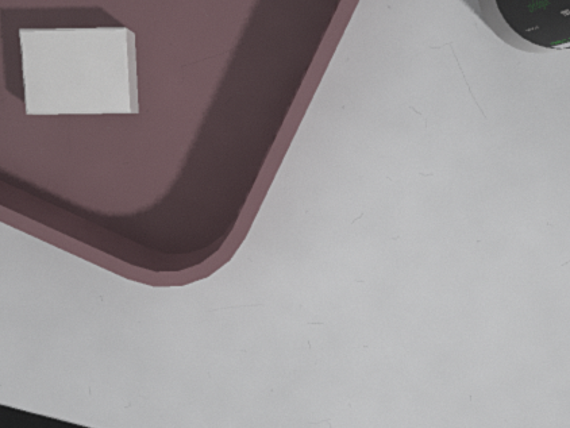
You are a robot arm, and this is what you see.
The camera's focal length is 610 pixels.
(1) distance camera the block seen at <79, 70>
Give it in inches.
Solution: 8.2 inches
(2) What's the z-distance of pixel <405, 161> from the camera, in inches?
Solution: 9.4 inches
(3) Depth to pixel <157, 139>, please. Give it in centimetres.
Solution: 23.0 centimetres
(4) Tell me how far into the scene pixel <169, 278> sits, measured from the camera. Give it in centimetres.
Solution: 20.9 centimetres
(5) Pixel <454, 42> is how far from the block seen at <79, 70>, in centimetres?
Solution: 13.8 centimetres
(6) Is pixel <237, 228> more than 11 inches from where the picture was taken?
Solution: no
